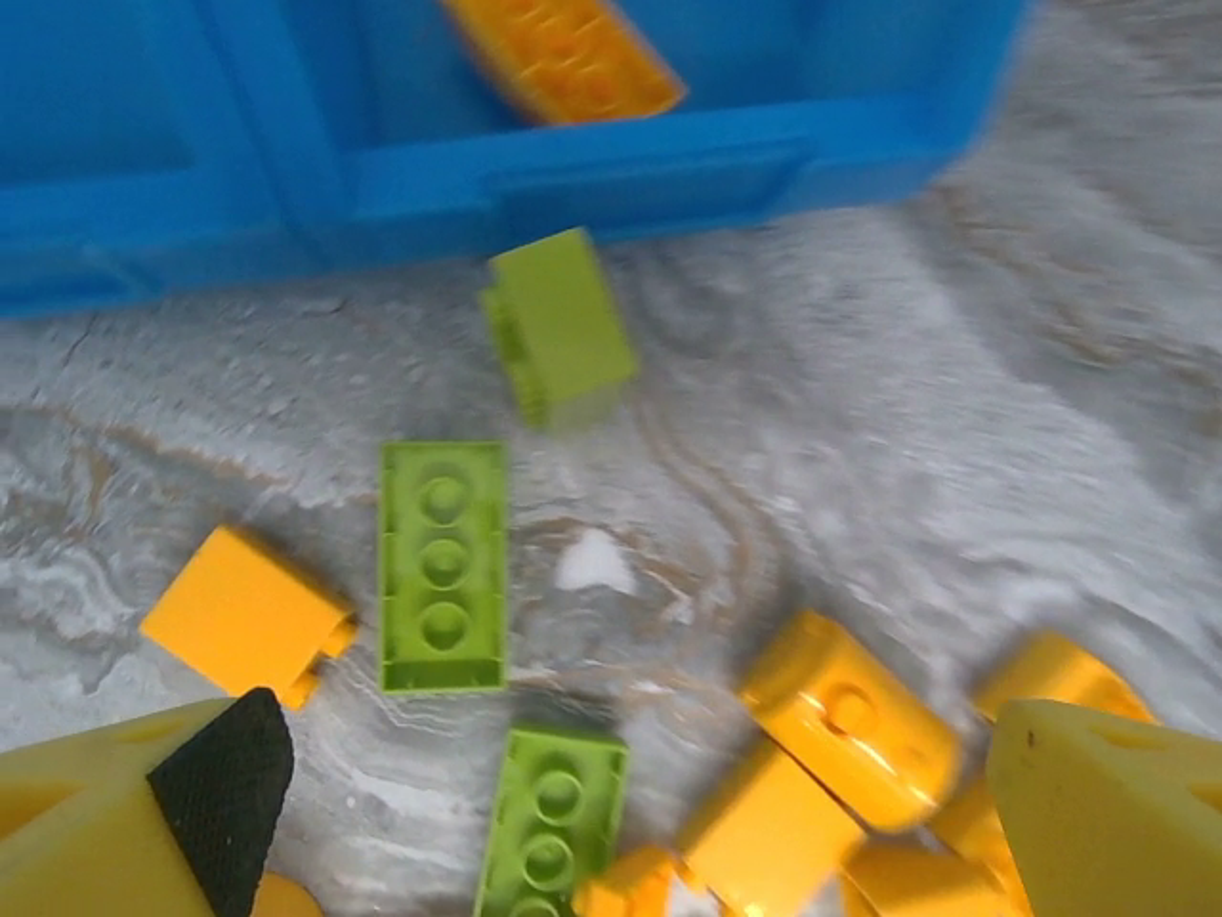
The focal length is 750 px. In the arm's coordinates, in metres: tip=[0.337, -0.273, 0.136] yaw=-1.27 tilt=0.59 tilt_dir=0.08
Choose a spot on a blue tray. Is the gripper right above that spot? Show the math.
Blue tray: pixel (193, 144)
Where the gripper would land: (569, 640)
Error right in the image ~ -0.074 m
Error up in the image ~ 0.097 m
Image right, in the arm's axes = (cos(yaw), sin(yaw)) = (cos(-1.27), sin(-1.27)) = (0.296, -0.955)
Image up, in the arm's axes = (-sin(yaw), cos(yaw)) = (0.955, 0.296)
Move = error right * image right + error up * image up = -0.074 * (0.296, -0.955) + 0.097 * (0.955, 0.296) = (0.071, 0.099) m
New position = tip + move = (0.337, -0.273) + (0.071, 0.099) = (0.408, -0.174) m
Distance to move = sqrt(0.071**2 + 0.099**2) = 0.122 m
Lined up (within 0.02 m)? 0.122 >= 0.02, so no
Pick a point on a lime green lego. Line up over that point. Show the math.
Lime green lego: pixel (548, 304)
Where the gripper would land: (569, 640)
Error right in the image ~ -0.009 m
Error up in the image ~ 0.072 m
Image right, in the arm's axes = (cos(yaw), sin(yaw)) = (cos(-1.27), sin(-1.27)) = (0.296, -0.955)
Image up, in the arm's axes = (-sin(yaw), cos(yaw)) = (0.955, 0.296)
Move = error right * image right + error up * image up = -0.009 * (0.296, -0.955) + 0.072 * (0.955, 0.296) = (0.066, 0.030) m
New position = tip + move = (0.337, -0.273) + (0.066, 0.030) = (0.403, -0.243) m
Distance to move = sqrt(0.066**2 + 0.030**2) = 0.072 m
Lined up already (within 0.02 m)? 0.072 >= 0.02, so no
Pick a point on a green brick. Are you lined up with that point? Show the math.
Green brick: pixel (443, 488)
Where the gripper would land: (569, 640)
Error right in the image ~ -0.034 m
Error up in the image ~ 0.040 m
Image right, in the arm's axes = (cos(yaw), sin(yaw)) = (cos(-1.27), sin(-1.27)) = (0.296, -0.955)
Image up, in the arm's axes = (-sin(yaw), cos(yaw)) = (0.955, 0.296)
Move = error right * image right + error up * image up = -0.034 * (0.296, -0.955) + 0.040 * (0.955, 0.296) = (0.028, 0.044) m
New position = tip + move = (0.337, -0.273) + (0.028, 0.044) = (0.365, -0.229) m
Distance to move = sqrt(0.028**2 + 0.044**2) = 0.052 m
Lined up (within 0.02 m)? 0.052 >= 0.02, so no
